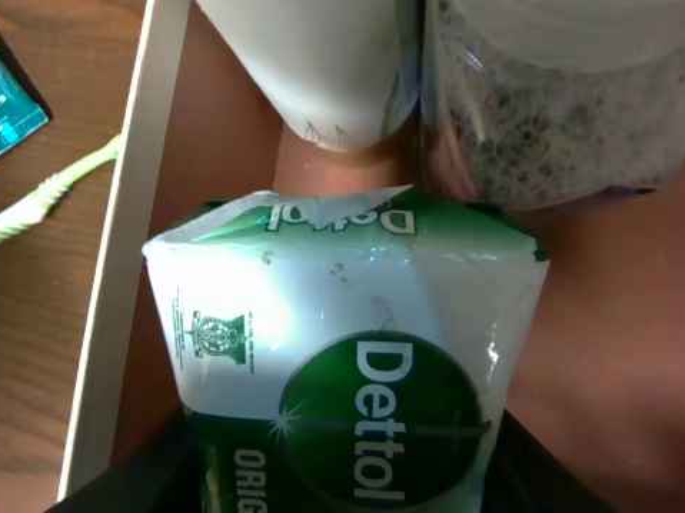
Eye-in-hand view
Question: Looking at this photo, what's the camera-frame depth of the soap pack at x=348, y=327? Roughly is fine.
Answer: 6 cm

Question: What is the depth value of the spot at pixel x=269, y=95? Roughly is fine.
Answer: 12 cm

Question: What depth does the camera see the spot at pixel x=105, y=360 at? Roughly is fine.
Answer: 10 cm

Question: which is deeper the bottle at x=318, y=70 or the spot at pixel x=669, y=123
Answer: The bottle at x=318, y=70

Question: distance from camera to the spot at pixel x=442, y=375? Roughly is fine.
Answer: 6 cm

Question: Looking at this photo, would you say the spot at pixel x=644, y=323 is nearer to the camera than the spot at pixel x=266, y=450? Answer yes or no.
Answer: No

